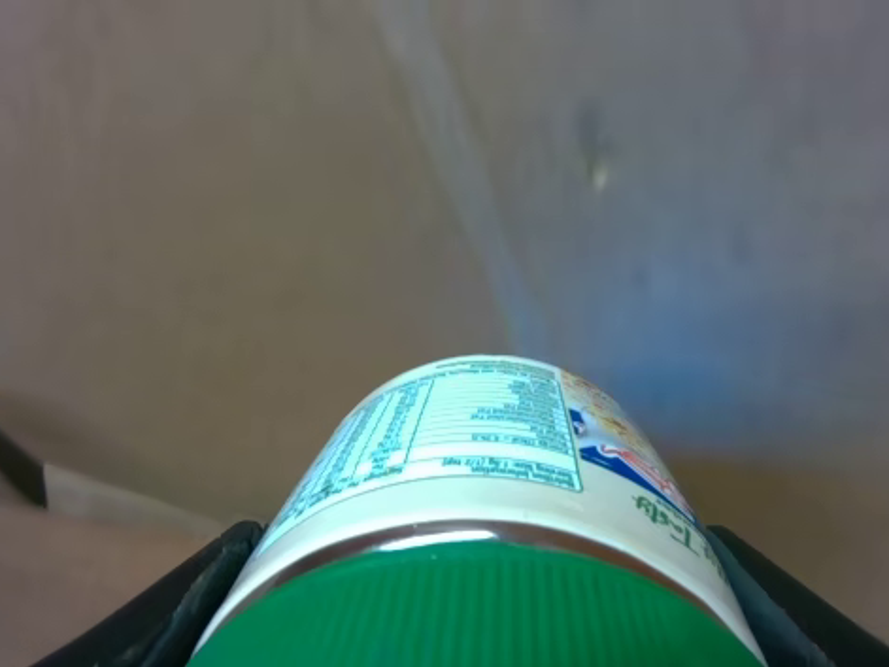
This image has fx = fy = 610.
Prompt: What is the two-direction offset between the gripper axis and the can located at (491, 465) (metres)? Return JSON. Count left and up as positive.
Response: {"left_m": -0.001, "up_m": 0.024}

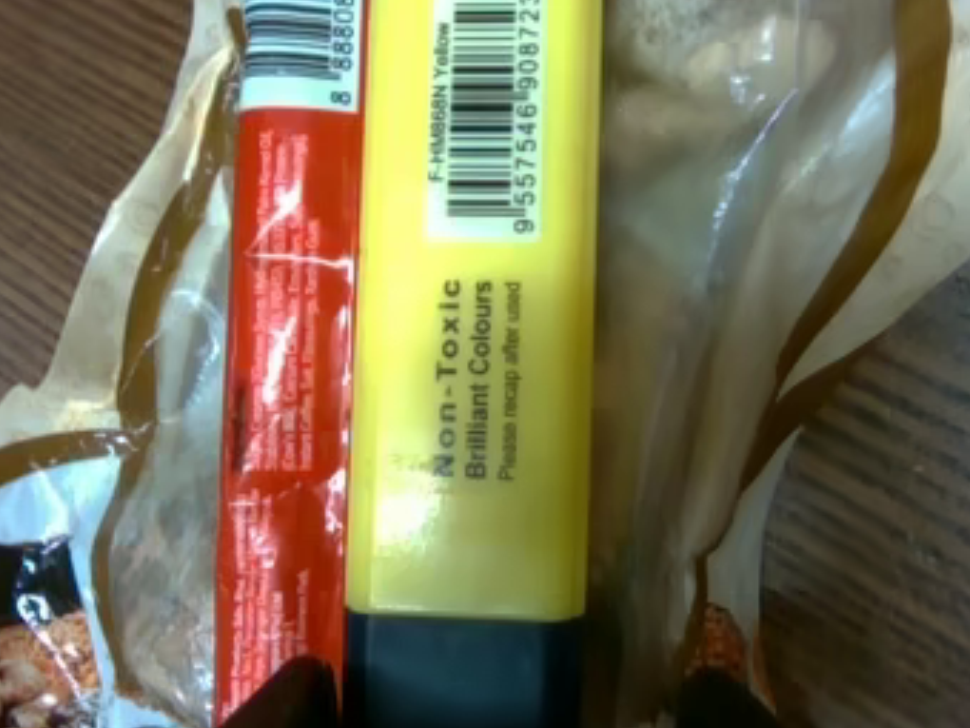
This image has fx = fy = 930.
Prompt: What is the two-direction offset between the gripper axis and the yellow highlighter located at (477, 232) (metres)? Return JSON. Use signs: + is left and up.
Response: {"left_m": 0.004, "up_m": 0.046}

